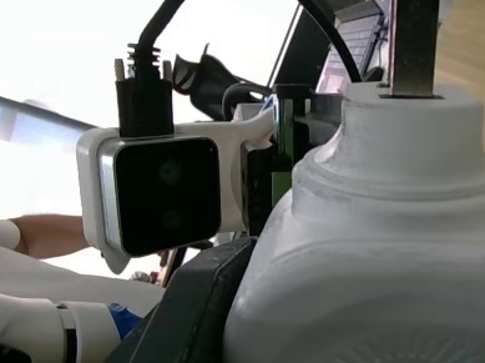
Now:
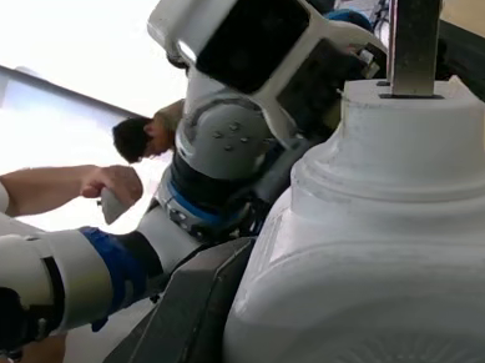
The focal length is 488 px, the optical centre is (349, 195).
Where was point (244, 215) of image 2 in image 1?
hidden
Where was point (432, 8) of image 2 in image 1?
on the gripper
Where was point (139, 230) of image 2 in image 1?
moved
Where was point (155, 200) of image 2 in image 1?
moved
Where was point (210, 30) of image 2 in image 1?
moved
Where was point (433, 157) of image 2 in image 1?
moved
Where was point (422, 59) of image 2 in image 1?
on the gripper
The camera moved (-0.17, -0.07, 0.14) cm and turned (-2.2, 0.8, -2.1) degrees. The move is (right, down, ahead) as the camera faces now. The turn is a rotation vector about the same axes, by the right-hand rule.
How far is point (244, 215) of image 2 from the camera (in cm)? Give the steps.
In image 1: hidden, so can't triangulate
Estimated depth ≈ 33.0 cm
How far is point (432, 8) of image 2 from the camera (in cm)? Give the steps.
In image 1: it moves with the camera, so can't triangulate
Estimated depth ≈ 7.3 cm
